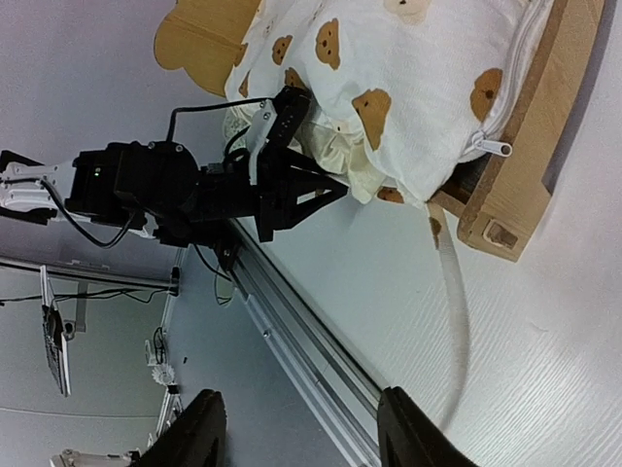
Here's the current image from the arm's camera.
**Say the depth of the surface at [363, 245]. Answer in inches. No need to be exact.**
The depth is 15 in.

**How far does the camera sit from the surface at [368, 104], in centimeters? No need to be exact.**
It's roughly 21 cm from the lens.

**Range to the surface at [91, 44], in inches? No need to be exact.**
Approximately 21 in.

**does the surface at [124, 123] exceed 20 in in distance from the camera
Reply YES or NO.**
YES.

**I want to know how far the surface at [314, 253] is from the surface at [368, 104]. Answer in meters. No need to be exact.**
0.26 m

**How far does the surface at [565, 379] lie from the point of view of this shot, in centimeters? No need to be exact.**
Close to 18 cm.

